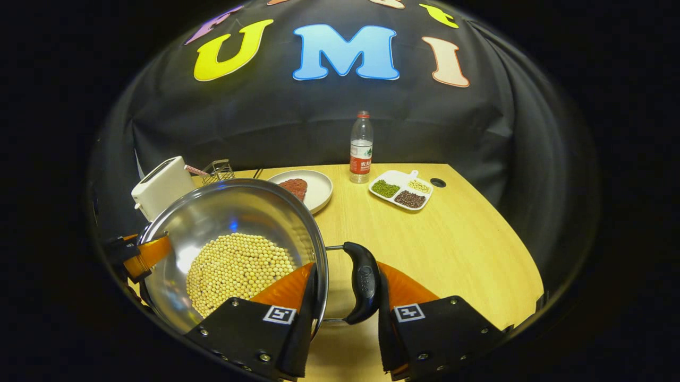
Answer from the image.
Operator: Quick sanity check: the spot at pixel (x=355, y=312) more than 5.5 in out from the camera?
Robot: No
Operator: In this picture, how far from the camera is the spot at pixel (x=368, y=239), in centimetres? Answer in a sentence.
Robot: The spot at pixel (x=368, y=239) appears at a camera distance of 32.6 cm.
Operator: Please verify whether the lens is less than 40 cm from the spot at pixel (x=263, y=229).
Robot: Yes
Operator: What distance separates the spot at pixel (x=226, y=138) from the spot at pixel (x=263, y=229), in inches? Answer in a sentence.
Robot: The actual distance between the spot at pixel (x=226, y=138) and the spot at pixel (x=263, y=229) is close to 20.2 in.
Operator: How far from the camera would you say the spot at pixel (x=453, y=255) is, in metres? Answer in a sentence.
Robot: From the lens, the spot at pixel (x=453, y=255) is about 0.263 m away.
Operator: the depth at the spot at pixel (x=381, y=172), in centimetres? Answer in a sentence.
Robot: From where the picture was taken, the spot at pixel (x=381, y=172) is about 54.5 cm away.
